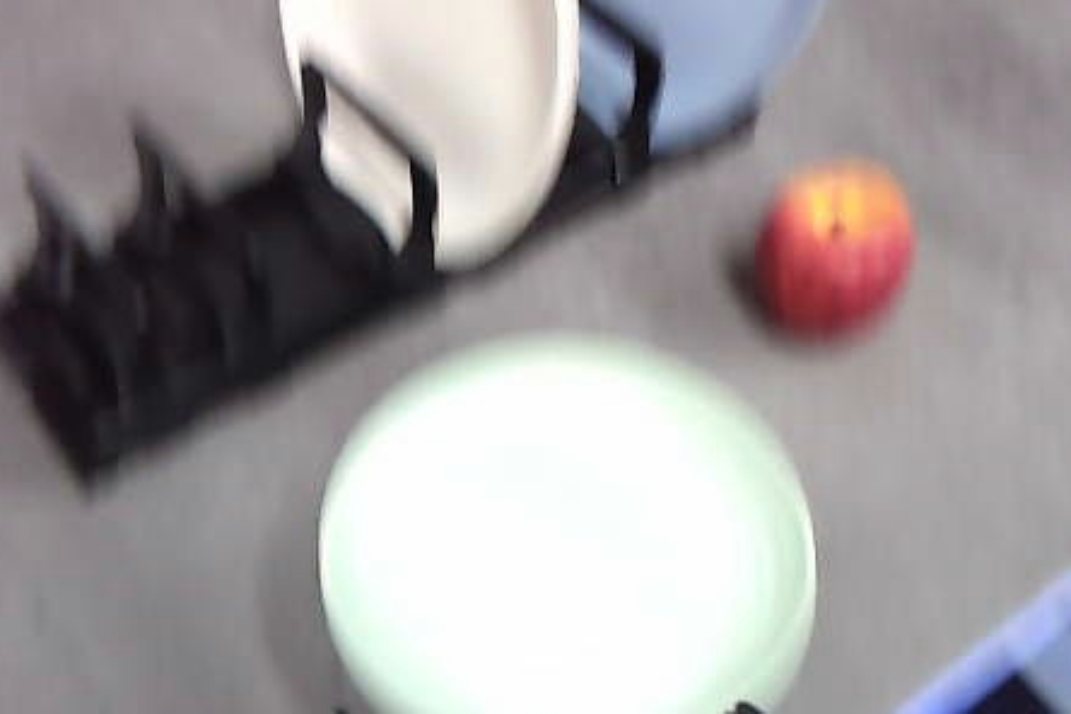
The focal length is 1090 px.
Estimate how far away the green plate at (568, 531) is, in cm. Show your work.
True span ≈ 19.8 cm
Edge pixels: (322, 565), (814, 565)
Apparent span = 814 - 322 = 492 px
Depth = focal length · true span / apparent span = 1090 · 19.8 / 492 = 43.9 cm
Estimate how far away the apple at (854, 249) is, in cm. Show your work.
True span ≈ 6.9 cm
Edge pixels: (758, 249), (913, 249)
Apparent span = 913 - 758 = 155 px
Depth = focal length · true span / apparent span = 1090 · 6.9 / 155 = 48.5 cm
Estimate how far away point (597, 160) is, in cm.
55.7
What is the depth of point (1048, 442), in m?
0.501
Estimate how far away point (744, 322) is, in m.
0.534
